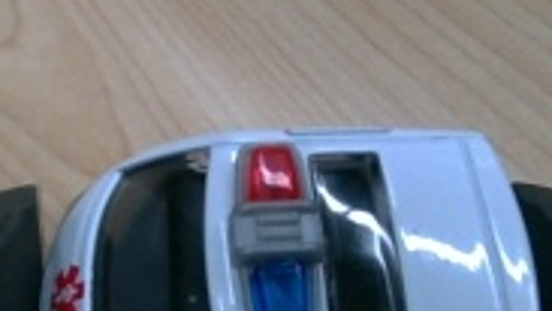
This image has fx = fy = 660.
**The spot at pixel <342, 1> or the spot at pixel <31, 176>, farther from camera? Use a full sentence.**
Given the spot at pixel <342, 1> and the spot at pixel <31, 176>, the farther one from the lens is the spot at pixel <342, 1>.

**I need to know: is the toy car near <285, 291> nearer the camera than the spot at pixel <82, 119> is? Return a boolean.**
True

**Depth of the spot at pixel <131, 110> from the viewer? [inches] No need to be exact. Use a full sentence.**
The image puts the spot at pixel <131, 110> at a depth of 5 inches.

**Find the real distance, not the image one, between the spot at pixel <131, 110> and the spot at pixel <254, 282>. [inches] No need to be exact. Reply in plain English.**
Straight-line distance, the spot at pixel <131, 110> to the spot at pixel <254, 282>: 2 inches.

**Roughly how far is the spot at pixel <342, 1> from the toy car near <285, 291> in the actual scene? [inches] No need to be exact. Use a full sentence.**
Measured in 3D, the distance from the spot at pixel <342, 1> to the toy car near <285, 291> is 3 inches.

